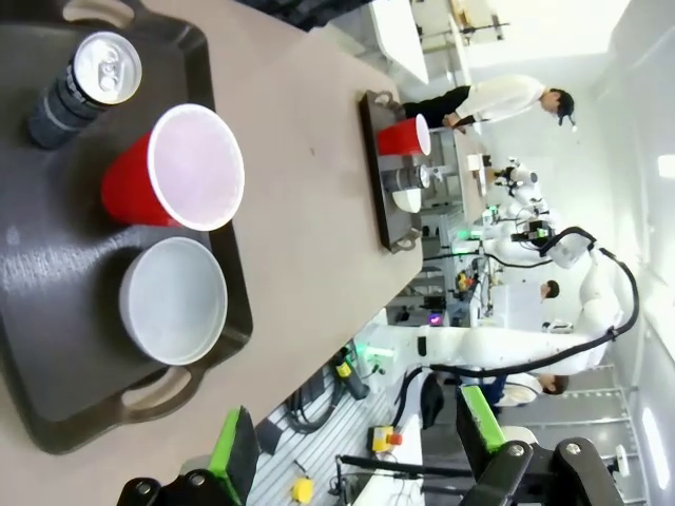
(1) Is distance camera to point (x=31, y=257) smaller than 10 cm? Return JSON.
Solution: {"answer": false}
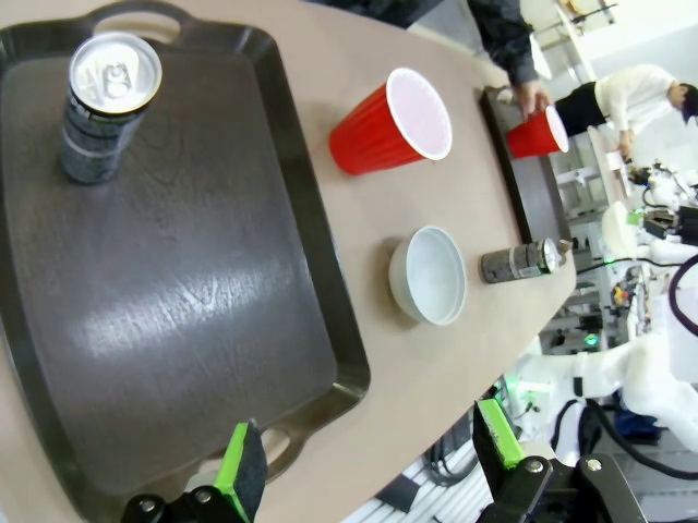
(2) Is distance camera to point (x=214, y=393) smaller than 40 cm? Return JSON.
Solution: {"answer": true}
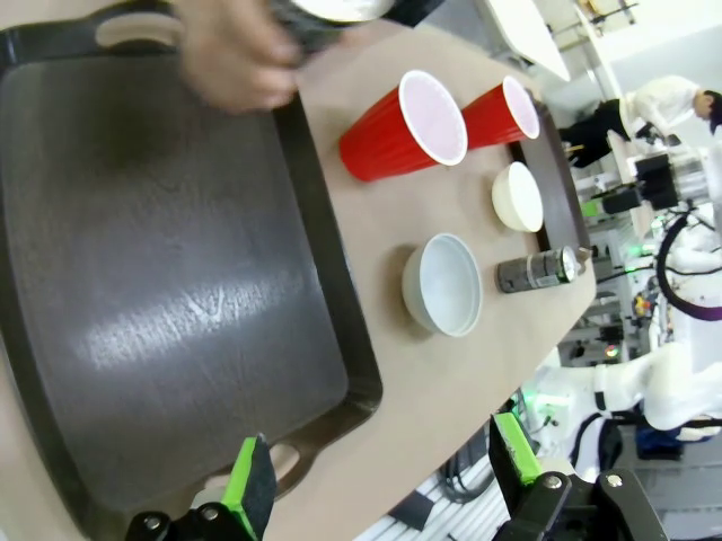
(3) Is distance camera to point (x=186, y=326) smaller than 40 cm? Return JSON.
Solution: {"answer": true}
